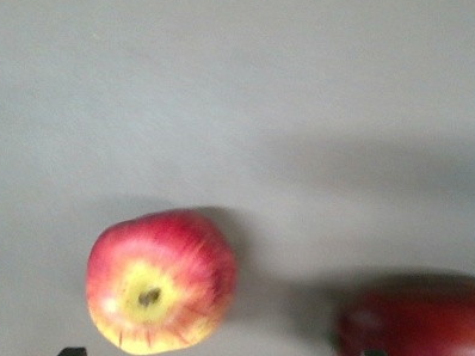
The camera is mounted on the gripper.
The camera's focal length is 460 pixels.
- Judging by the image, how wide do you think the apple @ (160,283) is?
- approx. 72 mm
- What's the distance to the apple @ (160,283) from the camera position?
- approx. 206 mm
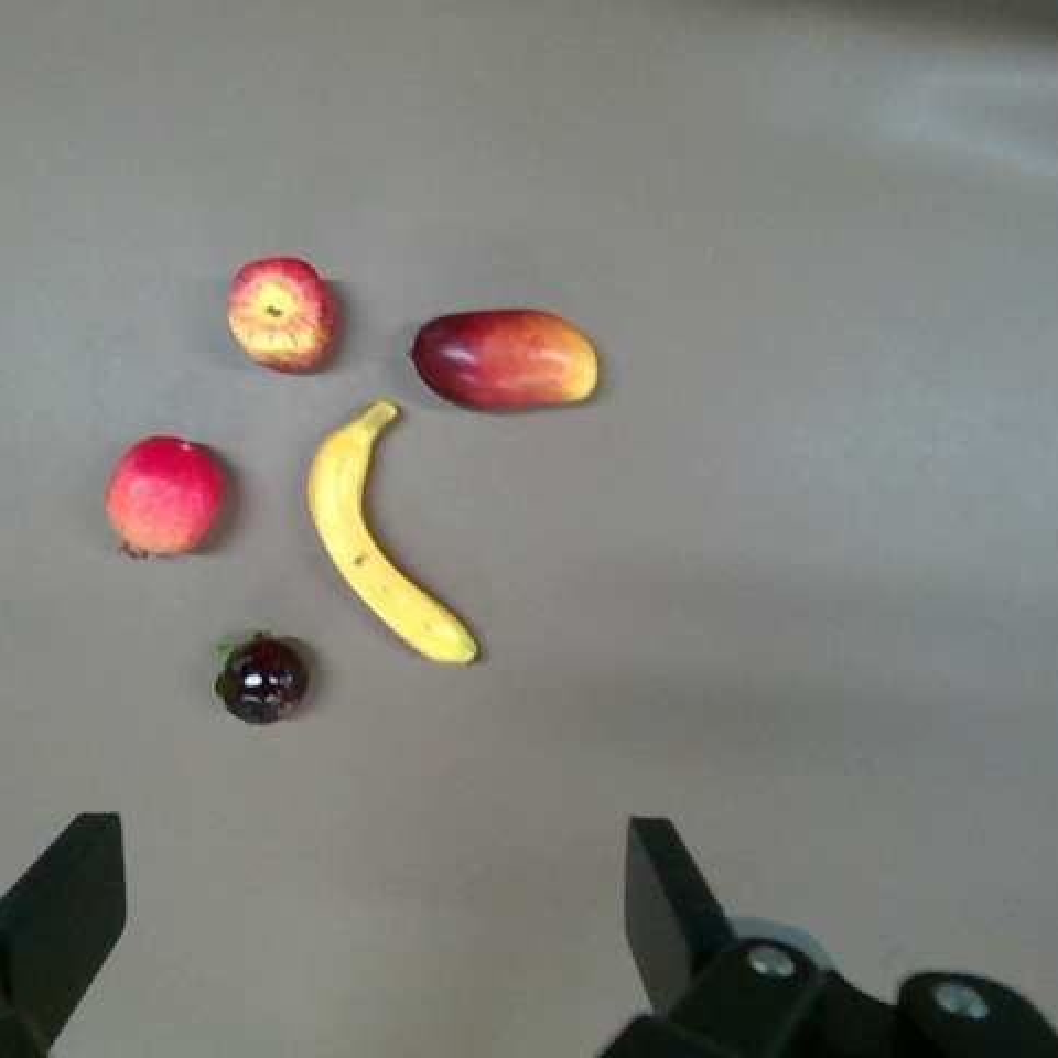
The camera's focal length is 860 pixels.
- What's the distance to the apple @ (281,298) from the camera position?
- approx. 544 mm
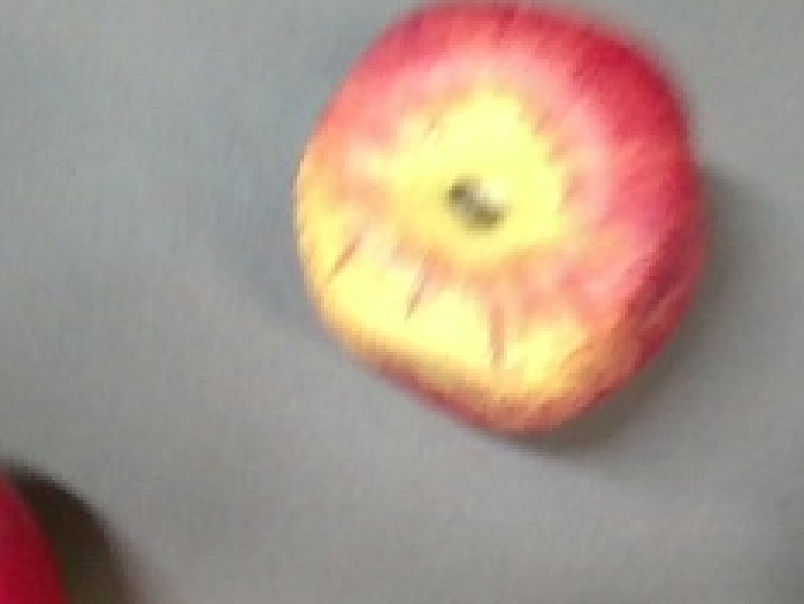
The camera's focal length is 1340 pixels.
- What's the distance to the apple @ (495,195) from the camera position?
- approx. 209 mm
